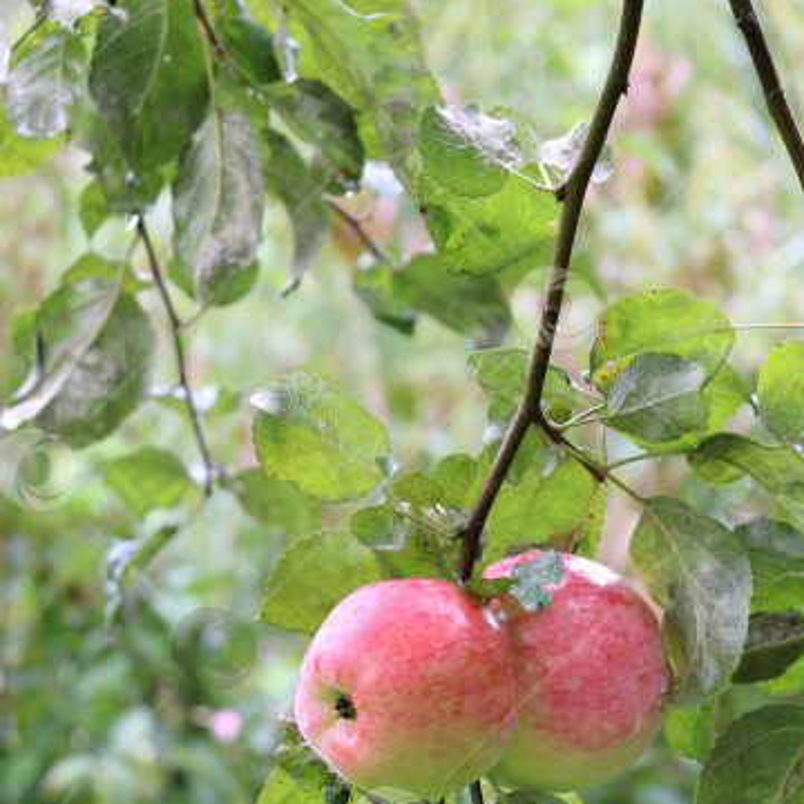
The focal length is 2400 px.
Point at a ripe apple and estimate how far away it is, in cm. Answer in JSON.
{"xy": [581, 677], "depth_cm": 76.2}
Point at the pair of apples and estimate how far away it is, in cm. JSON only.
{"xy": [483, 682], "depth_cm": 73.9}
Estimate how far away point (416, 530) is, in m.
0.754
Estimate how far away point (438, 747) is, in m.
0.736
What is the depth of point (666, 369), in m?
0.731
